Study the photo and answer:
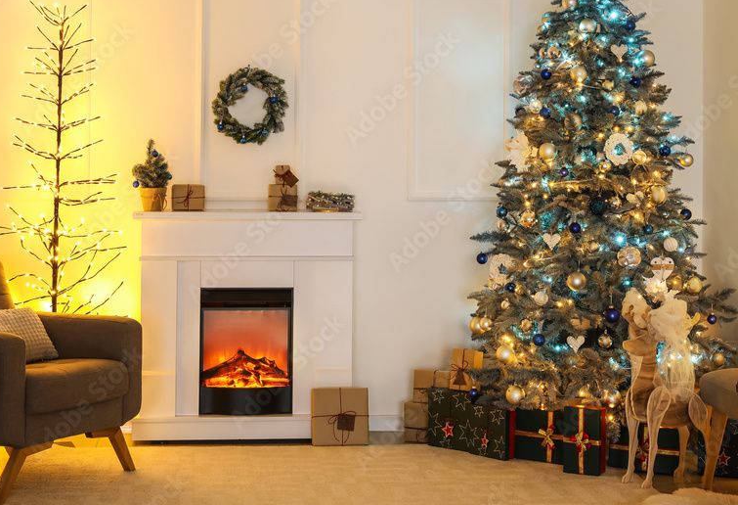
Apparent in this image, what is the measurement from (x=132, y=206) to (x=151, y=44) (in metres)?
1.01

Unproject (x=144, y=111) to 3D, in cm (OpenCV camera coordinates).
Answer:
(-141, -88, 480)

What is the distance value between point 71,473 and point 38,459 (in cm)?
37

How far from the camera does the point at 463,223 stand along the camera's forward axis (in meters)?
5.01

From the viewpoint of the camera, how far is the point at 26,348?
3787 mm

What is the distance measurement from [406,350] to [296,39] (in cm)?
208

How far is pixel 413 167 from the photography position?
497 cm

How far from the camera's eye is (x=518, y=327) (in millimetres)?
4306

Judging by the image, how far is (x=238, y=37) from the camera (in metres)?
4.84

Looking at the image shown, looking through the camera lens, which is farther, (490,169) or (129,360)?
(490,169)

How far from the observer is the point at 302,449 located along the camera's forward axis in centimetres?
439

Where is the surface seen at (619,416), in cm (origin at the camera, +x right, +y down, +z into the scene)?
(130, 85, 411)

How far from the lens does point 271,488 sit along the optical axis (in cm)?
361

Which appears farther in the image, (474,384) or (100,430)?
(474,384)

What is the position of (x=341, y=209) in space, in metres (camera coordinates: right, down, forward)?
(-0.17, -0.26, 4.74)

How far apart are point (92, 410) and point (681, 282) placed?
306cm

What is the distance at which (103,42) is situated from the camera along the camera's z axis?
15.6 ft

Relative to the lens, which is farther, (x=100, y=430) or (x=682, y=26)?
(x=682, y=26)

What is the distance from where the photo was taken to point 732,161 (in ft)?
15.5

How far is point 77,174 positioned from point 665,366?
11.6ft

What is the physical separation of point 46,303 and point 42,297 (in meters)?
0.13
